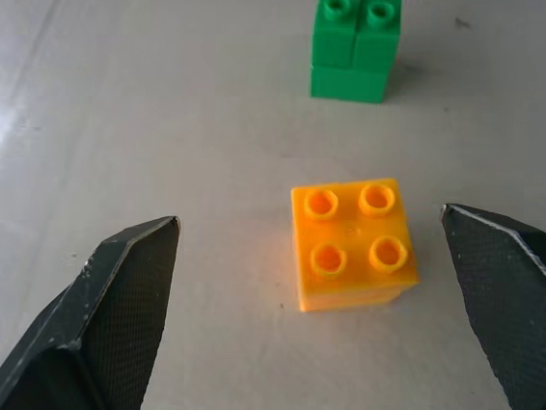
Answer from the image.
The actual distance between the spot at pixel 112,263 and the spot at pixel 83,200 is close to 9.9 centimeters.
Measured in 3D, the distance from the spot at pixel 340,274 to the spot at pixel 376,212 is 2.0 centimeters.
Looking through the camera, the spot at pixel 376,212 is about 10.7 centimeters away.
